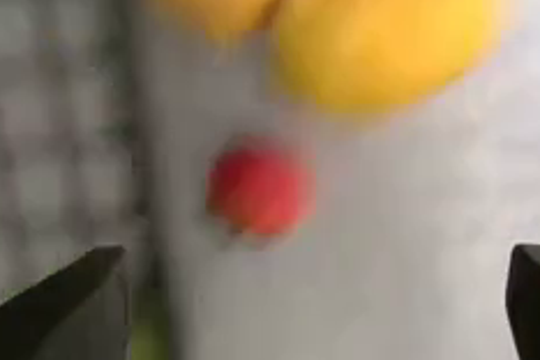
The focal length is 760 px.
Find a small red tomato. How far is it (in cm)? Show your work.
Pixel: (259, 188)
Opposite edges: (256, 235), (265, 144)
Size in pixels = √((265 - 256)² + (235 - 144)²) = 91 px
Actual size ≈ 2.9 cm
Depth = focal length · actual size / size in pixels = 760 · 2.9 / 91 = 24.2 cm
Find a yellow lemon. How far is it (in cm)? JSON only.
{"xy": [388, 21], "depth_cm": 20.3}
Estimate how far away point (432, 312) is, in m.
0.276
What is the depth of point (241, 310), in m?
0.280
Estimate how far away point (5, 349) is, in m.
0.074
